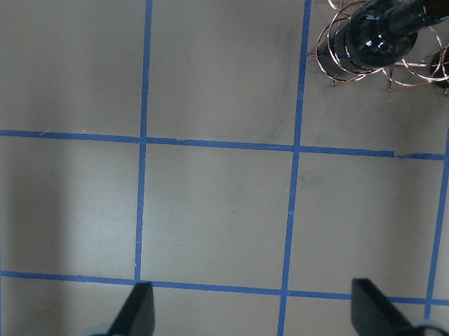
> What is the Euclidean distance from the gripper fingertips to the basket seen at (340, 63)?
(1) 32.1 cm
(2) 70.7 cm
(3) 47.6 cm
1
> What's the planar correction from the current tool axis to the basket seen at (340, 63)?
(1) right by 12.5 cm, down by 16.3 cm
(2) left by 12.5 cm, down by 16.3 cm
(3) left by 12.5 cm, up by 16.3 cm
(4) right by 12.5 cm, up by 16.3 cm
4
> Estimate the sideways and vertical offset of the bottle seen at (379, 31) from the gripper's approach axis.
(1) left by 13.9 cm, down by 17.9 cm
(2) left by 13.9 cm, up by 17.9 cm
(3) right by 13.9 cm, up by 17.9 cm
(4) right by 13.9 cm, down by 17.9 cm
3
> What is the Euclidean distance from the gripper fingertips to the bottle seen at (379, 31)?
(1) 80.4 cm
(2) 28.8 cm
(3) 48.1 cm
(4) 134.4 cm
2
